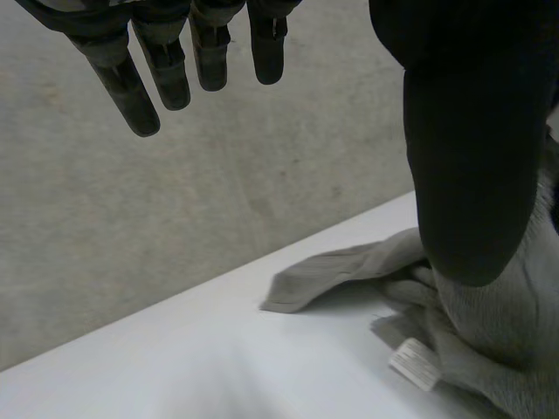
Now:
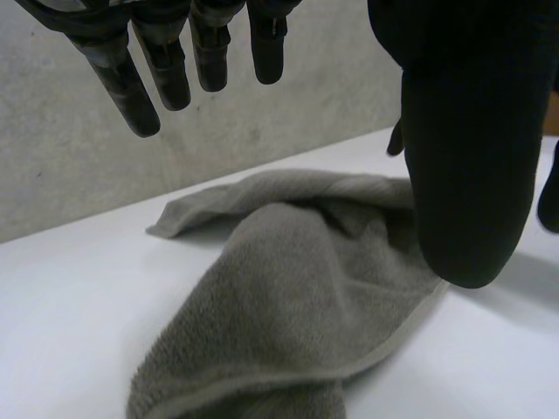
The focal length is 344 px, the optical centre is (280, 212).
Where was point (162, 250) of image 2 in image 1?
[285, 327]
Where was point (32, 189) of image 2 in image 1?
[140, 267]
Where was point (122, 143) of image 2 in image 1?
[216, 215]
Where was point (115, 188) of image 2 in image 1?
[211, 258]
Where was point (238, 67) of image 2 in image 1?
[317, 130]
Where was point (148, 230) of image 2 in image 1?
[261, 306]
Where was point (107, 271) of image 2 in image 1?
[236, 354]
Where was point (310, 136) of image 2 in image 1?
[389, 186]
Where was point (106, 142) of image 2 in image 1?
[203, 216]
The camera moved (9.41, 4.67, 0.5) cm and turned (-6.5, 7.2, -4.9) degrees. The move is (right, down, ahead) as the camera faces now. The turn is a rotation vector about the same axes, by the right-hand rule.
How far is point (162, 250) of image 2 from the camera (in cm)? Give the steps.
Same point in image 1: (285, 327)
Lens distortion: small
Corrected for the turn = (285, 327) rotated by (6.5, -7.2, 4.9) degrees = (234, 284)
Parallax in x = 234 − 162 = 72 px
Pixels from centre = 234 − 280 = -46 px
Depth = (focal length × move right − pixels from centre × move ahead) / parallax = (344 × 9.41 − (-46) × 0.5) / 72 = (3237.04 − (-23)) / 72 = 3260.04 / 72 = 45.3 cm
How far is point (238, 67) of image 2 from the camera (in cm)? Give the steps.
Same point in image 1: (317, 130)
Lens distortion: small
Corrected for the turn = (317, 130) rotated by (6.5, -7.2, 4.9) degrees = (283, 90)
Parallax in x = 283 − 238 = 45 px
Pixels from centre = 283 − 280 = 3 px
Depth = (focal length × move right − pixels from centre × move ahead) / parallax = (344 × 9.41 − 3 × 0.5) / 45 = (3237.04 − 1.5) / 45 = 3235.54 / 45 = 71.9 cm
